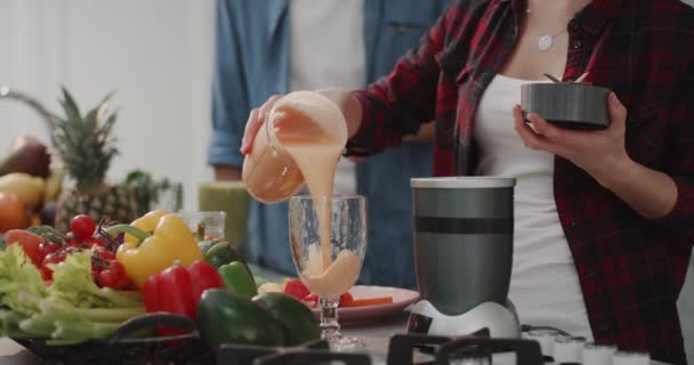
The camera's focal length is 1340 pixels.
[request] Which is closer to where the photo was taken from, the yellow bell pepper located at (155, 245) or the blender pitcher located at (295, 128)?
[reply] yellow bell pepper
[request] How long does the tall glass located at (339, 257) measure from end to end? [centimeters]
[reply] 16
[request] Find the true width of the yellow bell pepper located at (155, 245). [centimeters]
[reply] 8
[request] how wide would u say the blender pitcher located at (295, 128) is
[centimeters]
[reply] 10
[request] I'd like the real length of the blender pitcher located at (295, 128), please. [centimeters]
[reply] 14
[request] Find the true width of the tall glass located at (339, 257). [centimeters]
[reply] 8
